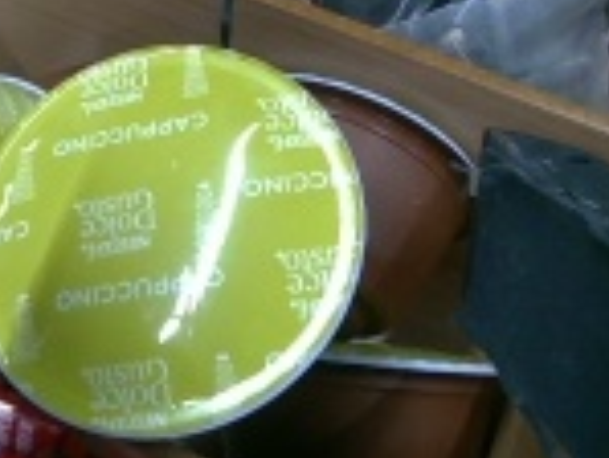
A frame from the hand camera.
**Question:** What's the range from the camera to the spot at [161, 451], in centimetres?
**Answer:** 11.4 centimetres.

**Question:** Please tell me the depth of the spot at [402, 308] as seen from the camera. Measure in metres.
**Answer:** 0.154 metres.

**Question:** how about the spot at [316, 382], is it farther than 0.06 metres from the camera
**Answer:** Yes.

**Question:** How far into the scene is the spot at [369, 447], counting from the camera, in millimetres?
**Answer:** 139 millimetres.

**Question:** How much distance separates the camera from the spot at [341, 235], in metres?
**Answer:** 0.106 metres.

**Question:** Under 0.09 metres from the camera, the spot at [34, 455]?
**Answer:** No.

